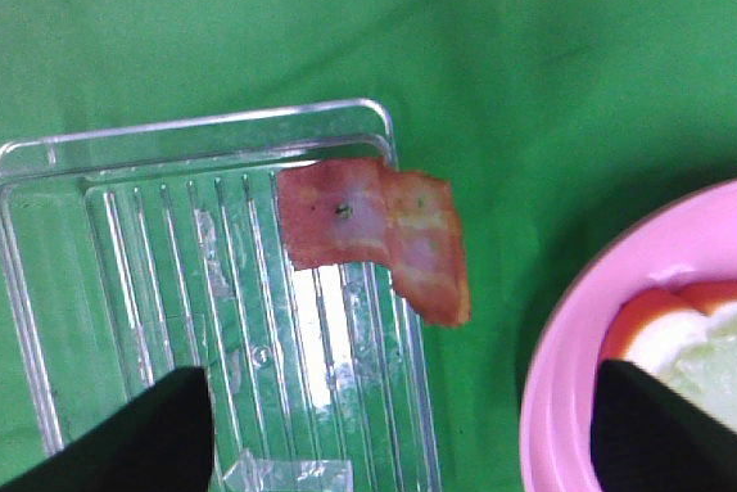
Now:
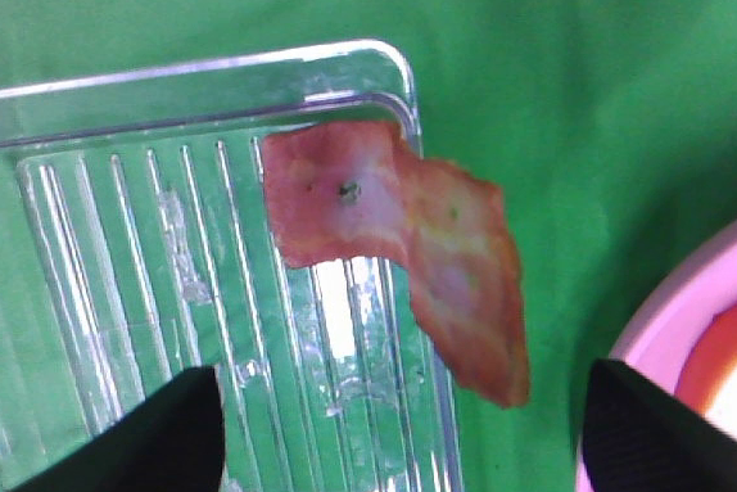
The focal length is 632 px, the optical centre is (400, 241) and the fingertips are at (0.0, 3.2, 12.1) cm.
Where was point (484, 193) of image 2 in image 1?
[440, 185]
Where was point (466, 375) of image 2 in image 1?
[430, 315]
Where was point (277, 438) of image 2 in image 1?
[284, 411]
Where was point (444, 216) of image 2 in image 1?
[414, 205]
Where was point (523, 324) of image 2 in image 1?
[465, 270]
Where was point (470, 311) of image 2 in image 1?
[432, 267]
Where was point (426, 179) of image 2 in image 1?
[402, 183]
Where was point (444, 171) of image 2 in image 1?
[414, 176]
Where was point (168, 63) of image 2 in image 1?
[207, 116]
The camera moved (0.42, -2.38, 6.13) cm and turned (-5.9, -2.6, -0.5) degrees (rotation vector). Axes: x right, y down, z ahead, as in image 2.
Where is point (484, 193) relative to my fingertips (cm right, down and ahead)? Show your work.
Same point in image 1: (440, 185)
Lens distortion: small
Without the rotation = (440, 185) rotated by (5.9, 2.6, 0.5) degrees = (471, 119)
Disparity in y = 119 - 193 = -74 px
Pixels from centre = 119 - 241 = -122 px
Depth = (focal length * move down - pixels from centre * move ahead) / disparity = (632 * (-2.38) - (-122) * 6.13) / (-74) = (-1504.16 - (-747.86)) / (-74) = -756.3 / (-74) = 10.2 cm
Right of the camera = (x - centre x) * depth / focal length = (484 - 400) * 10.2 / 632 = 1.4 cm
Down from the camera = (y - centre y) * depth / focal length = (193 - 241) * 10.2 / 632 = -0.8 cm
Offset = (right, down, depth) - fingertips = (1.4, -0.8, 10.2) - (0.0, 3.2, 12.1) = (1.4, -4.0, -1.9) cm
If I closed now, would that point be between the fingertips? no
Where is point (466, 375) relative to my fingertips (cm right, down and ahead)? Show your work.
Same point in image 1: (430, 315)
Lens distortion: small
Without the rotation = (430, 315) rotated by (5.9, 2.6, 0.5) degrees = (458, 250)
Disparity in y = 250 - 375 = -125 px
Pixels from centre = 250 - 241 = 9 px
Depth = (focal length * move down - pixels from centre * move ahead) / disparity = (632 * (-2.38) - 9 * 6.13) / (-125) = (-1504.16 - 55.17) / (-125) = -1559.33 / (-125) = 12.5 cm
Right of the camera = (x - centre x) * depth / focal length = (466 - 400) * 12.5 / 632 = 1.3 cm
Down from the camera = (y - centre y) * depth / focal length = (375 - 241) * 12.5 / 632 = 2.7 cm
Offset = (right, down, depth) - fingertips = (1.3, 2.7, 12.5) - (0.0, 3.2, 12.1) = (1.3, -0.5, 0.4) cm
If I closed now, would that point be between the fingertips? maybe
